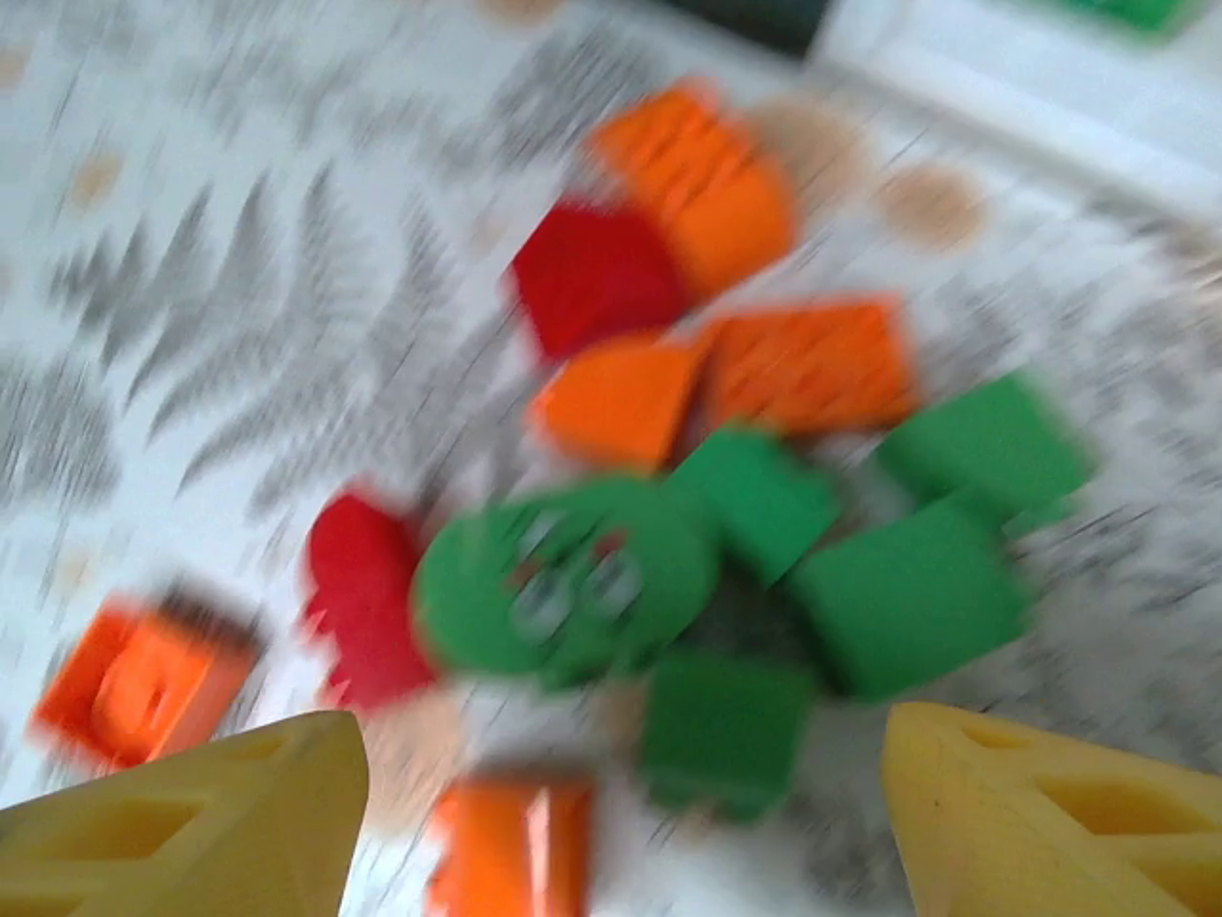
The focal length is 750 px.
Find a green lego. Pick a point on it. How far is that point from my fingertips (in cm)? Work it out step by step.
Where the fingertips would meet: pixel (626, 742), depth: about 9.3 cm
Green lego: pixel (722, 717), depth: about 15.1 cm
Ahead = object depth - fingertip depth = 15.1 - 9.3 = 5.8 cm
Right of the fingertips: about 2.0 cm
Down from the fingertips: about 1.7 cm
Distance = sqrt(ahead^2 + right^2 + down^2) = sqrt(5.8^2 + 2.0^2 + 1.7^2) = 6.4 cm
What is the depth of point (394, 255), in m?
0.215
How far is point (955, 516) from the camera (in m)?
0.155
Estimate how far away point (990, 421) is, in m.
0.161
